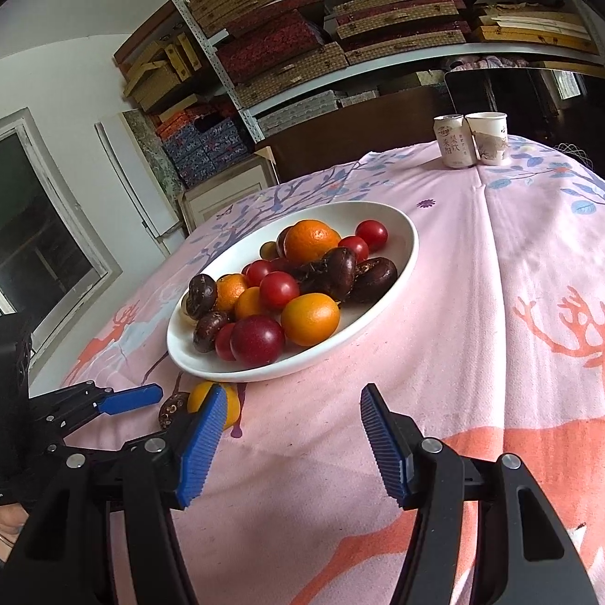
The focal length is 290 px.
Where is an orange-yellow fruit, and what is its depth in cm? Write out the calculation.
Position in the image: (310, 318)
Edges: (284, 332), (337, 305)
Apparent span = √((337 - 284)² + (332 - 305)²) = 59 px
Real span ≈ 4.0 cm
Depth = focal length · real span / apparent span = 290 · 4.0 / 59 = 19.7 cm
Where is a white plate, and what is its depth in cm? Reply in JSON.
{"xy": [343, 217], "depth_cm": 32.0}
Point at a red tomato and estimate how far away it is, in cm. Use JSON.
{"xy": [372, 231], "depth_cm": 25.1}
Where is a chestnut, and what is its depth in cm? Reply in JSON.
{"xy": [211, 322], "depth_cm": 23.0}
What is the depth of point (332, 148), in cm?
111.5
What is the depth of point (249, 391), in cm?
21.1
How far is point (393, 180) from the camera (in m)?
0.428
